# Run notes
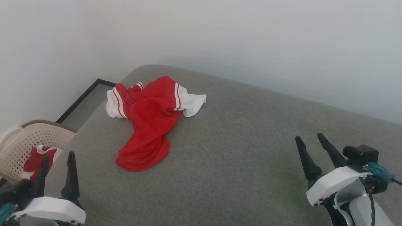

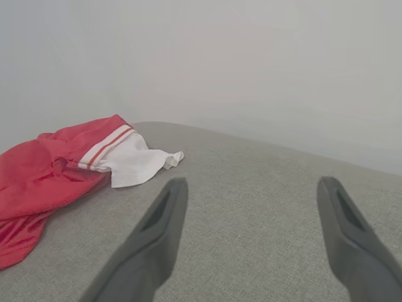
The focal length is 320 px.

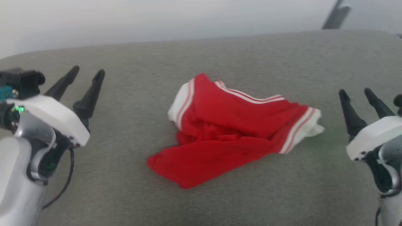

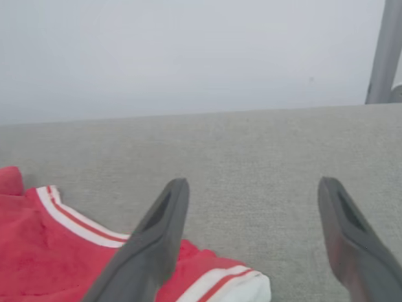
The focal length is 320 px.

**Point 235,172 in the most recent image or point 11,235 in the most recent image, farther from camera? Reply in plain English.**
point 235,172 in the most recent image

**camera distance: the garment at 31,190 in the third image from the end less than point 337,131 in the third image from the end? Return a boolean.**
True

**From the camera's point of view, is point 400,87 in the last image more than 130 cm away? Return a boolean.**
False

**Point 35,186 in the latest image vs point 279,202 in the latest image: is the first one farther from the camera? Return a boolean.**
True

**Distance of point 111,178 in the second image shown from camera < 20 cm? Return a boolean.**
False

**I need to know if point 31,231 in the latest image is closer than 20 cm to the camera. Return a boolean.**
False

